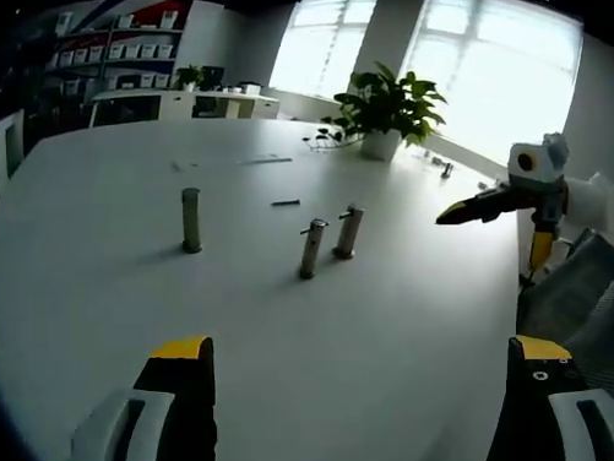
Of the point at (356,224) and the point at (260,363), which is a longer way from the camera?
point at (356,224)
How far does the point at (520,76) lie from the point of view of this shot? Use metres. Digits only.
1.492
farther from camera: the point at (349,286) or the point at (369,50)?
point at (369,50)
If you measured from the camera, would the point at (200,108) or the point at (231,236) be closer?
point at (231,236)
